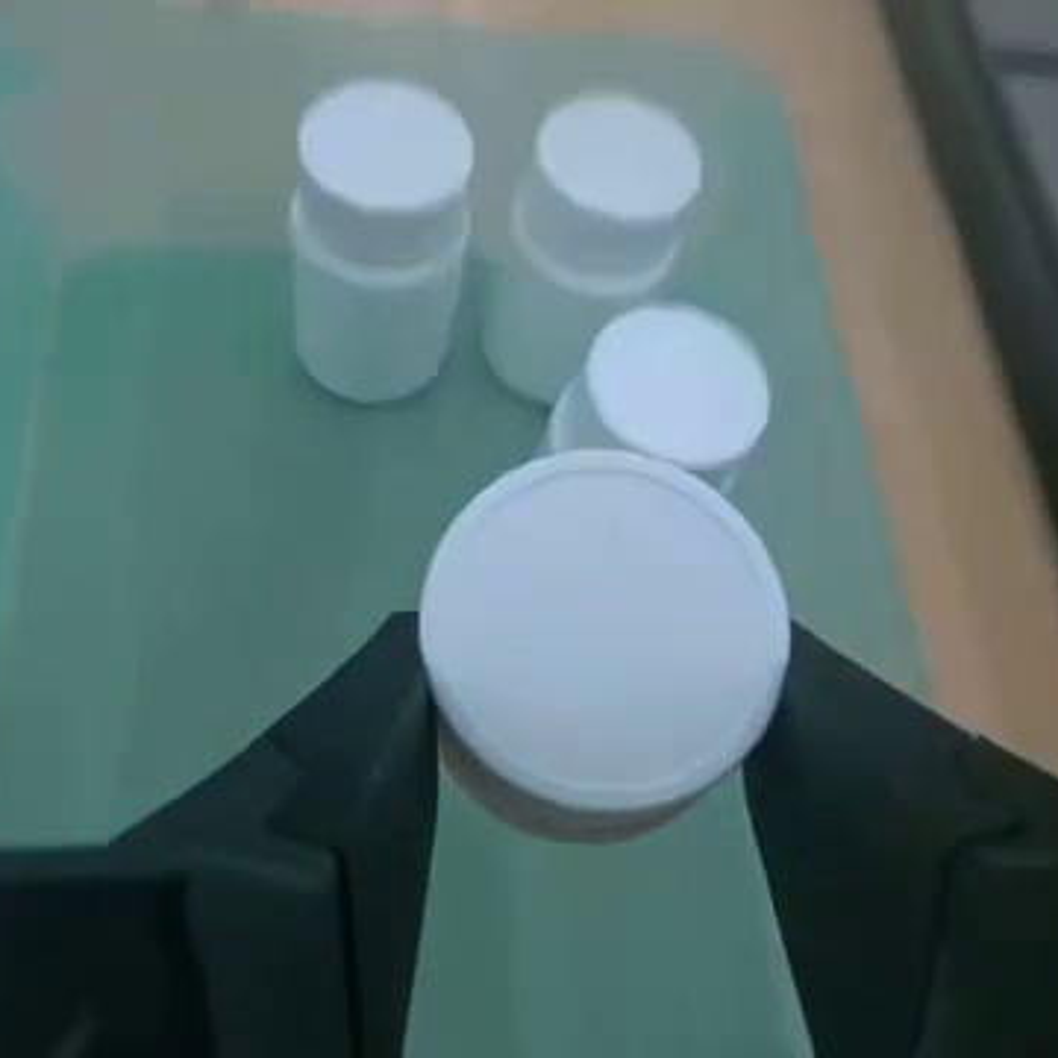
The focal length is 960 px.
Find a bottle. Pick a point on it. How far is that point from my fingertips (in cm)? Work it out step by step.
Where the fingertips would meet: at (572, 689), depth ≈ 10.9 cm
Bottle: at (383, 136), depth ≈ 17.7 cm
Forward = object depth − fingertip depth = 17.7 − 10.9 = 6.8 cm
Right of the fingertips ≈ -2.8 cm
Down from the fingertips ≈ -9.1 cm
Straight-line distance = √(forward² + right² + down²) = √(6.8² + (-2.8)² + (-9.1)²) = 11.7 cm
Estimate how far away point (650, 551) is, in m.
0.091
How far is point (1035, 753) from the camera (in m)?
0.219
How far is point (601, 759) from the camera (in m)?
0.083
